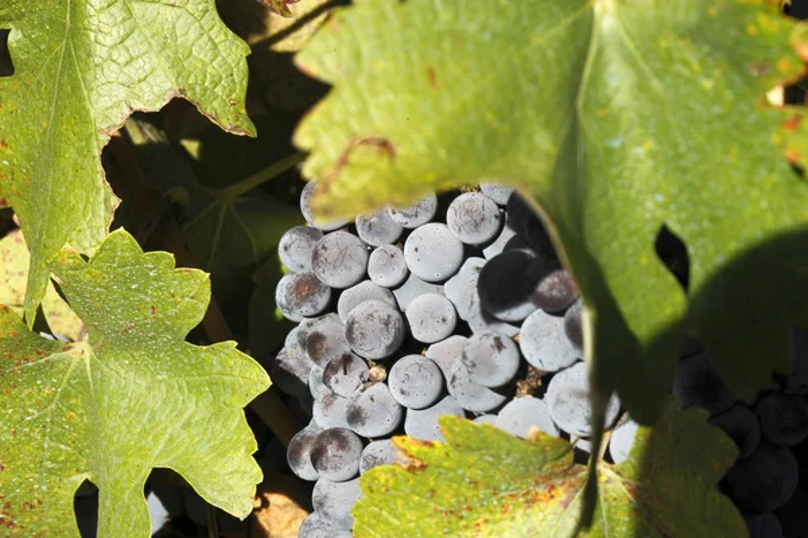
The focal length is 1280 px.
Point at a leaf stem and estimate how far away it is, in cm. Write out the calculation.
Position in the image: (260, 176)
Edge pixels: (220, 198), (307, 154)
Size in the image = √((307 − 220)² + (198 − 154)²) = 97 px
Physical size ≈ 3.0 cm
Distance = focal length × physical size / size in the image = 1280 × 3.0 / 97 = 39.6 cm
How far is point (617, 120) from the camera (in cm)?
26.2
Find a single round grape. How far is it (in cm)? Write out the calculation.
Position in the image: (575, 401)
Edge pixels: (556, 374), (591, 432)
Size in the image = √((591 − 556)² + (432 − 374)²) = 68 px
Physical size ≈ 1.5 cm
Distance = focal length × physical size / size in the image = 1280 × 1.5 / 68 = 28.2 cm
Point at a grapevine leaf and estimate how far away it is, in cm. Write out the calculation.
Position in the image: (216, 214)
Edge pixels: (127, 127), (264, 260)
Size in the image = √((264 − 127)² + (260 − 127)²) = 191 px
Physical size ≈ 5.9 cm
Distance = focal length × physical size / size in the image = 1280 × 5.9 / 191 = 39.5 cm
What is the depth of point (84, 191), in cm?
32.4
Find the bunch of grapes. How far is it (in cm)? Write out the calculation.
Position in the image: (424, 335)
Edge pixels: (300, 397), (559, 262)
Size in the image = √((559 − 300)² + (397 − 262)²) = 292 px
Physical size ≈ 7.1 cm
Distance = focal length × physical size / size in the image = 1280 × 7.1 / 292 = 31.1 cm
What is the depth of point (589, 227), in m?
0.258
